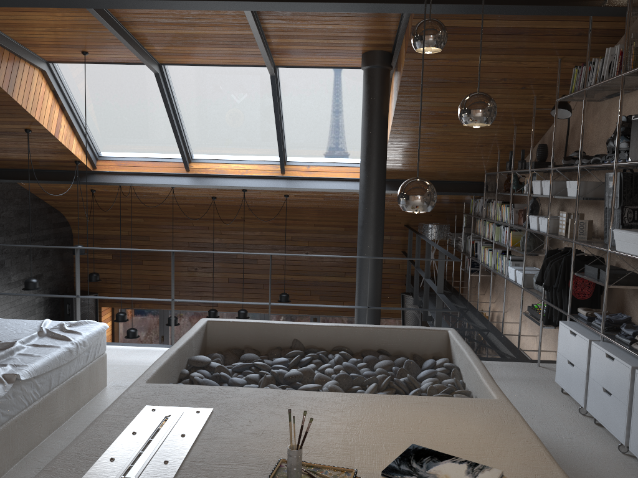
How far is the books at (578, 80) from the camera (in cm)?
457.2
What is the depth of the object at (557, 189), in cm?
492.7
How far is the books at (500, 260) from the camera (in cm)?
662.5
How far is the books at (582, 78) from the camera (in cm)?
447.8
